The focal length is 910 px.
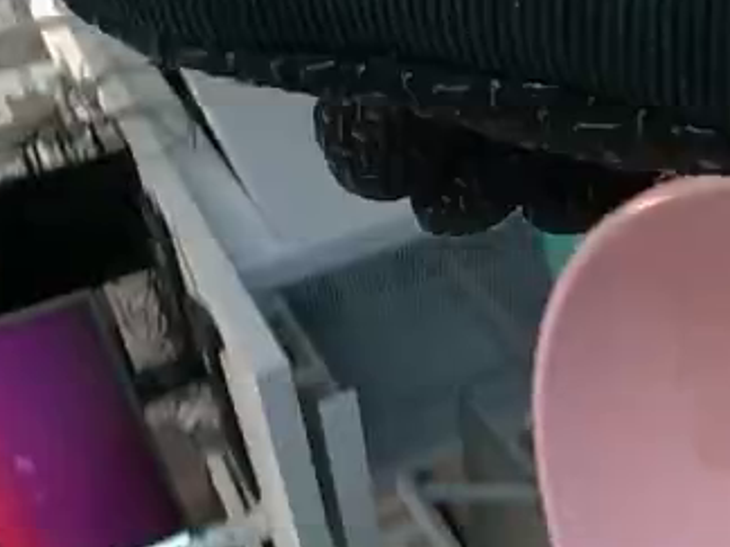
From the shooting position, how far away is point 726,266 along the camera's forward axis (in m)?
0.130

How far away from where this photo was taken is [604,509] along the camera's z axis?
0.163 metres

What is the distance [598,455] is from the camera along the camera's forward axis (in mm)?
159

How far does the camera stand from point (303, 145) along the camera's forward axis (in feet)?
3.278
